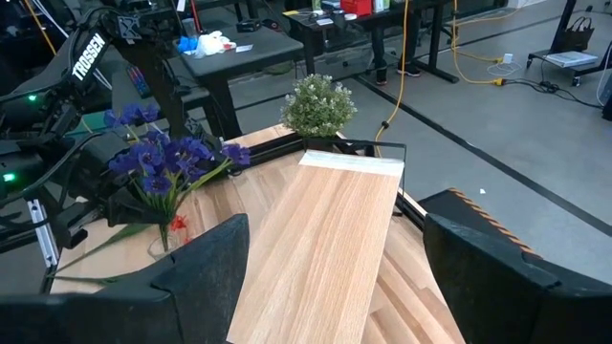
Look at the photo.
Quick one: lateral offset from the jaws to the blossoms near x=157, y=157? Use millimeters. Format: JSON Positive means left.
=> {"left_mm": 193}
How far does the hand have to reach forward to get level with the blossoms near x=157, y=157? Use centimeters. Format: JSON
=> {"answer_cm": 24.9}
